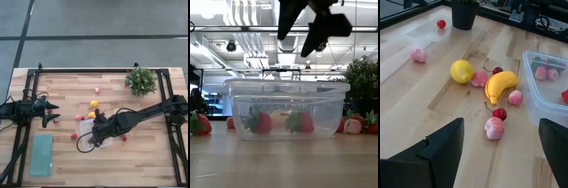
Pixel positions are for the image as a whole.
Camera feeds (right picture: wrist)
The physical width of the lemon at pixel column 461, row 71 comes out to 0.053 metres.
